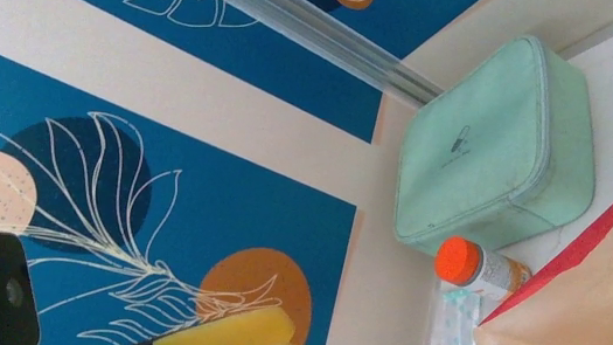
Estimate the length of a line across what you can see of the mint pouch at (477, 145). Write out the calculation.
Real size: about 27.1 cm
Endpoints: (401, 153), (592, 135)
Apparent size = sqrt((592 - 401)^2 + (153 - 135)^2) = 192 px
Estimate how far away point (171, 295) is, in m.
0.55
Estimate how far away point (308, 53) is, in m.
0.70
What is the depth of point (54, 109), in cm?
51.8
